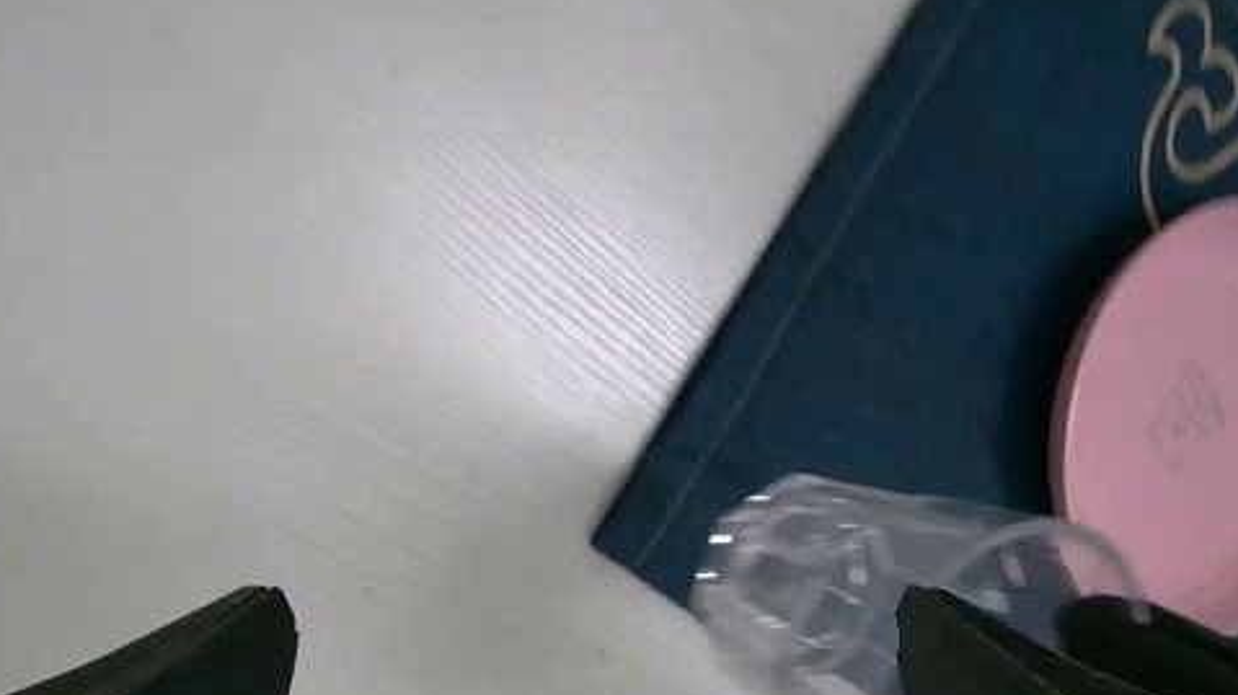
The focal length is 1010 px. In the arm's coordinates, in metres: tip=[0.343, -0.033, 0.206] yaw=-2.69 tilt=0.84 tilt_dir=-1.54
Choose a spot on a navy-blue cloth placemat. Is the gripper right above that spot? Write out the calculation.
Navy-blue cloth placemat: at (1094, 24)
Going straight down, the gripper lands at: (363, 473)
Offset right in the image ~ 0.298 m
Offset up in the image ~ 0.170 m
Image right, in the arm's axes = (cos(yaw), sin(yaw)) = (cos(-2.69), sin(-2.69)) = (-0.900, -0.436)
Image up, in the arm's axes = (-sin(yaw), cos(yaw)) = (0.436, -0.900)
Move = offset right * image right + offset up * image up = 0.298 * (-0.900, -0.436) + 0.170 * (0.436, -0.900) = (-0.194, -0.283) m
Target = tip + move = (0.343, -0.033) + (-0.194, -0.283) = (0.149, -0.316) m
Distance to move = sqrt((-0.194)**2 + (-0.283)**2) = 0.343 m
Lined up (within 0.02 m)? 0.343 >= 0.02, so no
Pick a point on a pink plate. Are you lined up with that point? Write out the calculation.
Pink plate: at (1208, 419)
Going straight down, the gripper lands at: (363, 473)
Offset right in the image ~ 0.387 m
Offset up in the image ~ 0.005 m
Image right, in the arm's axes = (cos(yaw), sin(yaw)) = (cos(-2.69), sin(-2.69)) = (-0.900, -0.436)
Image up, in the arm's axes = (-sin(yaw), cos(yaw)) = (0.436, -0.900)
Move = offset right * image right + offset up * image up = 0.387 * (-0.900, -0.436) + 0.005 * (0.436, -0.900) = (-0.346, -0.173) m
Target = tip + move = (0.343, -0.033) + (-0.346, -0.173) = (-0.003, -0.206) m
Distance to move = sqrt((-0.346)**2 + (-0.173)**2) = 0.387 m
Lined up (within 0.02 m)? 0.387 >= 0.02, so no
